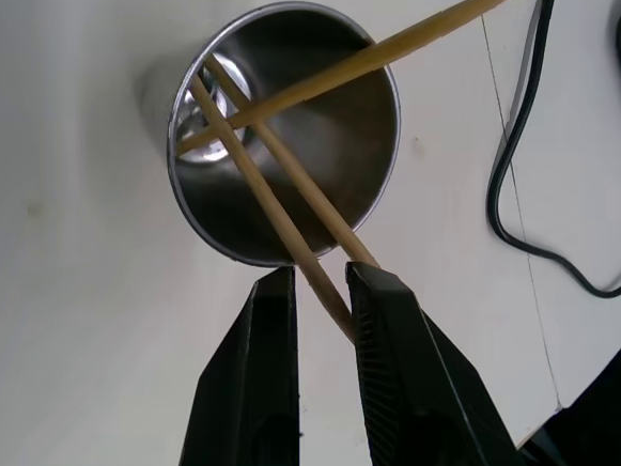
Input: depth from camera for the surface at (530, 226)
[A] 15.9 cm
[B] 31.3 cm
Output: B
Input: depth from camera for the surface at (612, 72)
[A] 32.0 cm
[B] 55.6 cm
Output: A
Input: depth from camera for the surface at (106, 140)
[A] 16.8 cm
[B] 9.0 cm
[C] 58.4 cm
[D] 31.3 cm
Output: A
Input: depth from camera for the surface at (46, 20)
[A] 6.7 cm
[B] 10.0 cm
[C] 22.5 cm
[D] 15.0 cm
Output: D
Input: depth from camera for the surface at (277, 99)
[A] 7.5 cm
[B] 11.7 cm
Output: B
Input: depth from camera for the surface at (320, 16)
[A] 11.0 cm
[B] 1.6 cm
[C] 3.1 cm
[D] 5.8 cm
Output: A
